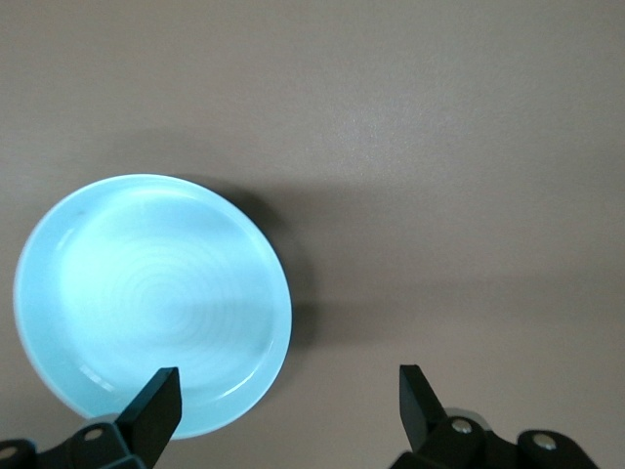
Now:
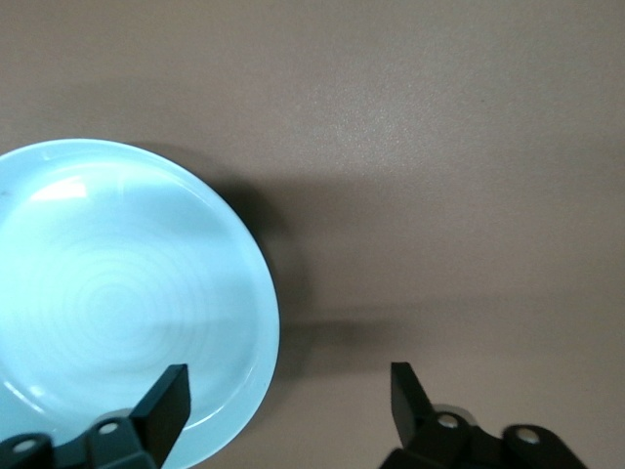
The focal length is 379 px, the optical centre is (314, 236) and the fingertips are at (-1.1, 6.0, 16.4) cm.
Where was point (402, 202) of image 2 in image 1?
[399, 202]
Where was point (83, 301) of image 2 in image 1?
[132, 289]
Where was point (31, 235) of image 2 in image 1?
[97, 242]
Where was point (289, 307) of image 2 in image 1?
[298, 293]
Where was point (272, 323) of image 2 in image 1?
[285, 307]
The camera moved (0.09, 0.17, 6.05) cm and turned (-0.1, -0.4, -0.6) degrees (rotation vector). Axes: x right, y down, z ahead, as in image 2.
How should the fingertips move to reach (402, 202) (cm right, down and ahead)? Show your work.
Same point in image 1: (399, 202)
Lens distortion: small
Corrected for the turn = (399, 202) rotated by (0.1, 0.4, 0.6) degrees = (402, 202)
Parallax in x = 402 - 402 = 0 px, too small to triangulate
Depth ~ 19.4 cm
Right of the camera = (x - centre x) * depth / focal length = (402 - 314) * 19.4 / 379 = 4.5 cm
Down from the camera = (y - centre y) * depth / focal length = (202 - 236) * 19.4 / 379 = -1.7 cm
From the fingertips = (right, down, depth) - fingertips = (4.5, -1.7, 19.4) - (-1.1, 6.0, 16.4) = (5.6, -7.7, 3.0) cm
Would closing now pinch that exact spot? no
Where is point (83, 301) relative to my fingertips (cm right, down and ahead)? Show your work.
Same point in image 1: (132, 289)
Lens distortion: small
Corrected for the turn = (132, 289) rotated by (0.1, 0.4, 0.6) degrees = (135, 286)
Parallax in x = 135 - 83 = 52 px
Pixels from centre = 135 - 314 = -179 px
Depth = (focal length * move right - pixels from centre * move ahead) / parallax = (379 * 0.09 - (-179) * 6.05) / 52 = (34.11 - (-1082.95)) / 52 = 1117.06 / 52 = 21.5 cm
Right of the camera ~ -13.3 cm
Down from the camera ~ 3.7 cm
From the fingertips = (right, down, depth) - fingertips = (-13.3, 3.7, 21.5) - (-1.1, 6.0, 16.4) = (-12.2, -2.3, 5.1) cm
Would closing now pinch that exact spot? no
